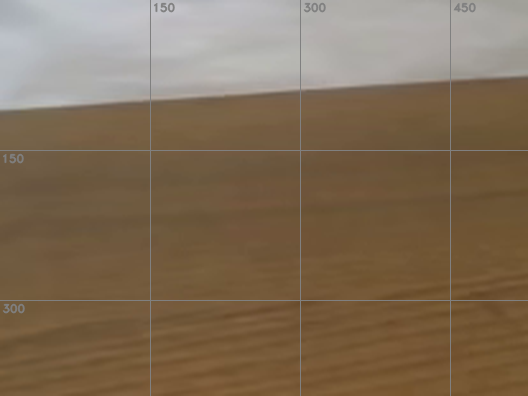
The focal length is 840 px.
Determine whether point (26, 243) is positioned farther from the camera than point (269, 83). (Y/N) N
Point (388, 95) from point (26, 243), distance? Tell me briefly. About 11.3 inches.
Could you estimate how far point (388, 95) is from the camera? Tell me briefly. It's 24.6 inches away.
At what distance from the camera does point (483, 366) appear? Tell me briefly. 14.3 inches from the camera.
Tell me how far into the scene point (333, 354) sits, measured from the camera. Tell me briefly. Somewhere near 14.9 inches.
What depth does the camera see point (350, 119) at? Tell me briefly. 23.4 inches from the camera.
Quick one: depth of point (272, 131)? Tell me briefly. Roughly 22.9 inches from the viewpoint.
